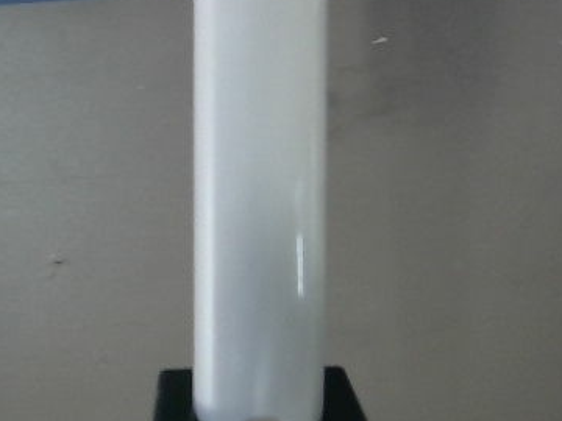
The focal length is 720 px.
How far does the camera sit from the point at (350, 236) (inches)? 11.4 in
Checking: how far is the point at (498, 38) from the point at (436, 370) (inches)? 5.9 in
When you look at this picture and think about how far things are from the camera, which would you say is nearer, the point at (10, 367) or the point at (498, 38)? The point at (498, 38)
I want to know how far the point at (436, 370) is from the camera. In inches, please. 13.0 in
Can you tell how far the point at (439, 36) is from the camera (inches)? 9.8 in
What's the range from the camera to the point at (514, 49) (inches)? 10.0 in
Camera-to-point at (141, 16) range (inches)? 9.3 in
